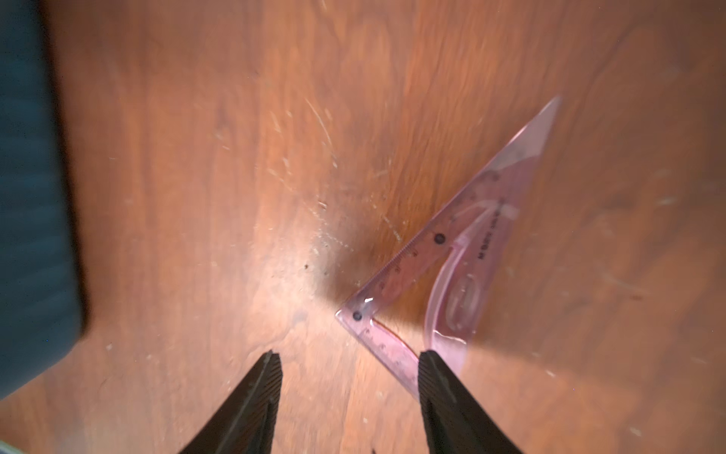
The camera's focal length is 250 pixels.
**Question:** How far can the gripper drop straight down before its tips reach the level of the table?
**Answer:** approximately 1.0 inches

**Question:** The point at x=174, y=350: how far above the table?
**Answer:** approximately 0.0 inches

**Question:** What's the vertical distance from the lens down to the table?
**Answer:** approximately 4.1 inches

